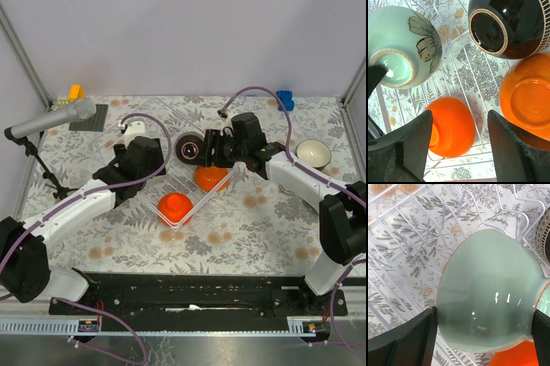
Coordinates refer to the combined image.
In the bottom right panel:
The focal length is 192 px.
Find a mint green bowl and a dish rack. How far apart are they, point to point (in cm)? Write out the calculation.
Mint green bowl: at (488, 288), depth ≈ 13.3 cm
Dish rack: at (386, 226), depth ≈ 29.9 cm
Offset in the image plane ≈ 18.6 cm
Depth offset = 29.9 - 13.3 = 16.6 cm
Total distance = sqrt(offset in the image plane^2 + depth offset^2) = sqrt(18.6^2 + 16.6^2) = 24.9 cm
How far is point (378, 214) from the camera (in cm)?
30.0
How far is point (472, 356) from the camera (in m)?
0.29
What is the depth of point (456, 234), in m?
0.31
